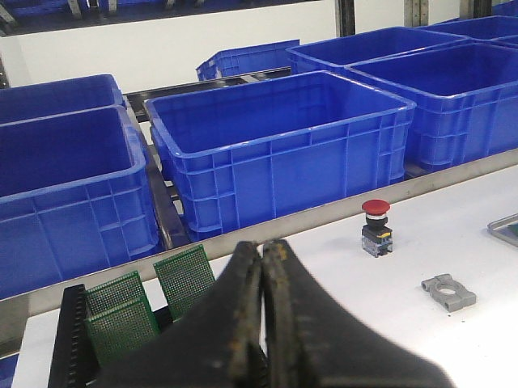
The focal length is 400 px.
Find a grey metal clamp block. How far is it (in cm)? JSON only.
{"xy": [454, 301], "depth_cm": 46.4}
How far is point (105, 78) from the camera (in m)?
1.031
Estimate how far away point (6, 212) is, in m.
0.490
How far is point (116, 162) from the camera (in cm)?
81.0
